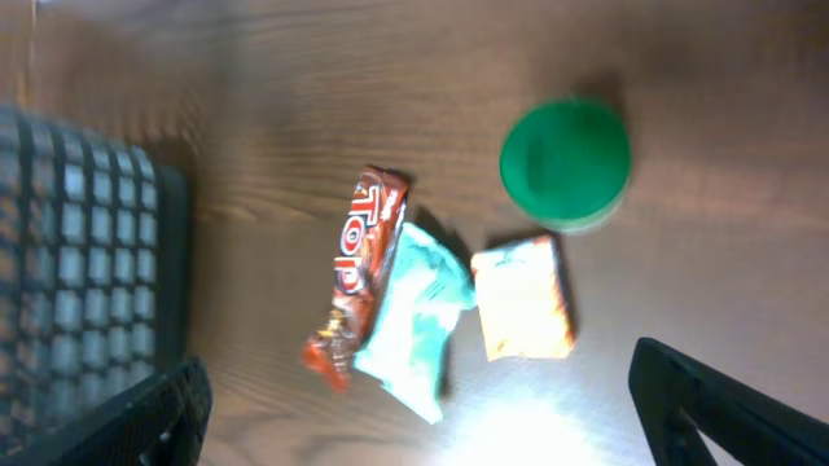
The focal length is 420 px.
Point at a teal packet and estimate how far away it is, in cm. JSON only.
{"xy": [415, 311], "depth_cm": 28.9}
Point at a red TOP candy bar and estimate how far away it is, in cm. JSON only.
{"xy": [365, 264], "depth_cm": 34.0}
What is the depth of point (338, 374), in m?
0.338
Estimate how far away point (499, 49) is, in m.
0.323
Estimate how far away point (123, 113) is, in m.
0.540
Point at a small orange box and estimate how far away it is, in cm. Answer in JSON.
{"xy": [521, 298], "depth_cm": 27.4}
